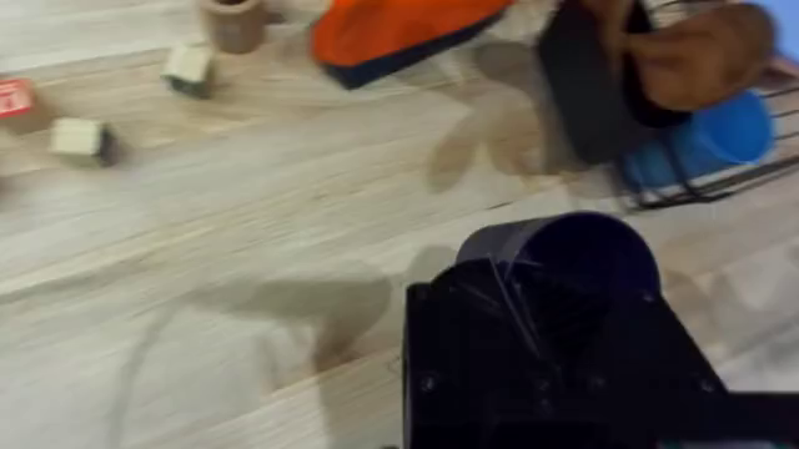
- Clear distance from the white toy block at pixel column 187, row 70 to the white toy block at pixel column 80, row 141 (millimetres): 64
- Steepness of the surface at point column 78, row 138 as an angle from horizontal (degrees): 4
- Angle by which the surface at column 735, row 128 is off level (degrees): 82
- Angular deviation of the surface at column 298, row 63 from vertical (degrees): 90
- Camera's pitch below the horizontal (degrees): 71
